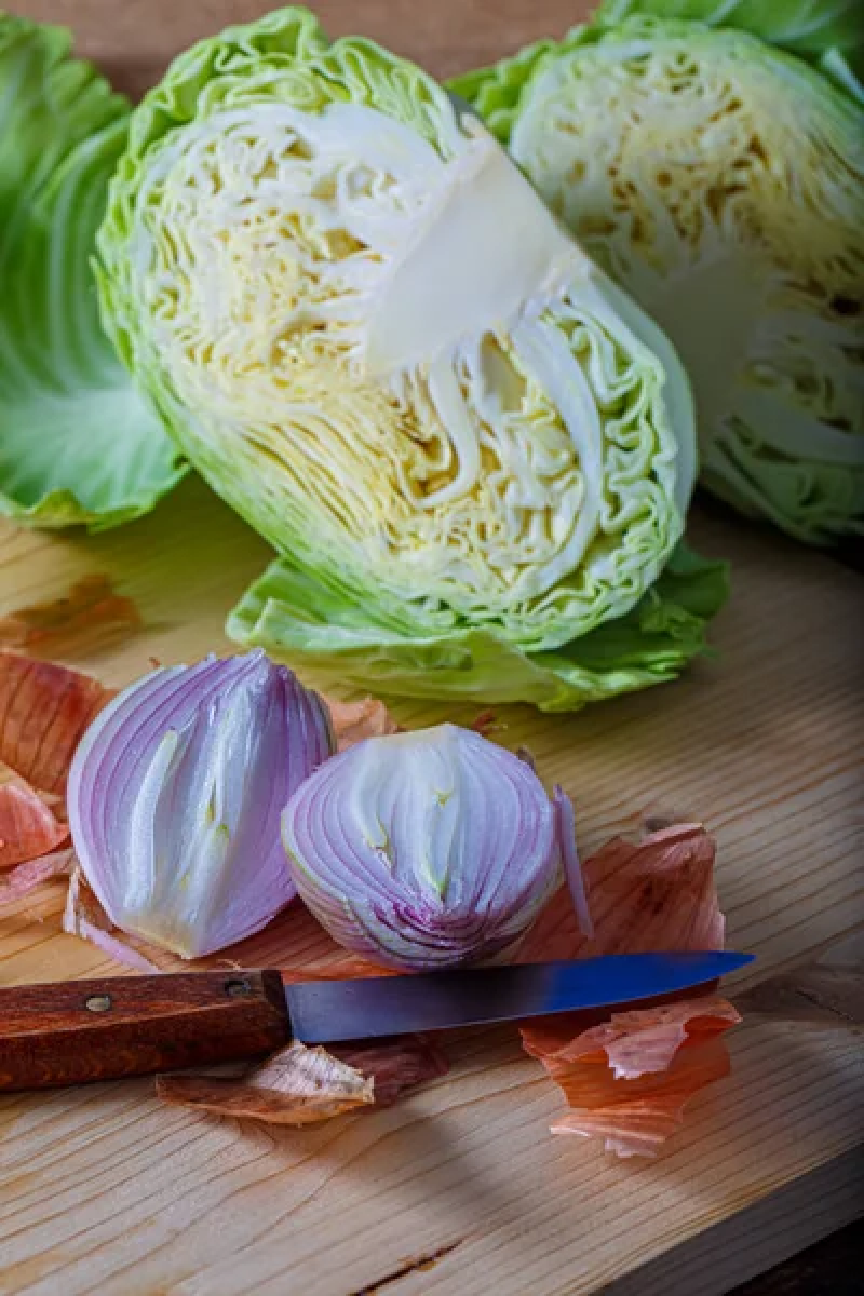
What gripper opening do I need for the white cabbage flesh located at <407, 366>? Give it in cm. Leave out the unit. 11.1
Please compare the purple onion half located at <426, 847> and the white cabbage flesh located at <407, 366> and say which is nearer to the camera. purple onion half
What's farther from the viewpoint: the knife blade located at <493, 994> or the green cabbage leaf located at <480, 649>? green cabbage leaf
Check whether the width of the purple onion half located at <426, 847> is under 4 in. yes
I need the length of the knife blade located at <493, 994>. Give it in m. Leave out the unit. 0.099
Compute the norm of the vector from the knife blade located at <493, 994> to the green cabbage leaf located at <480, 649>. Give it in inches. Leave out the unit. 4.9
